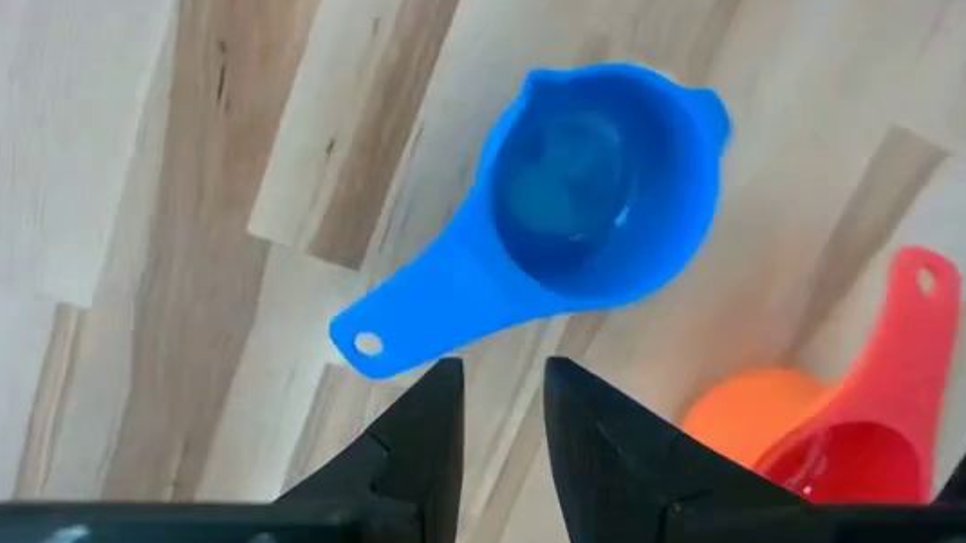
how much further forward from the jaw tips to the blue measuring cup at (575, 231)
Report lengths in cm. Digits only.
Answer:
12.0
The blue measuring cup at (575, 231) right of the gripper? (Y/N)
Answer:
Y
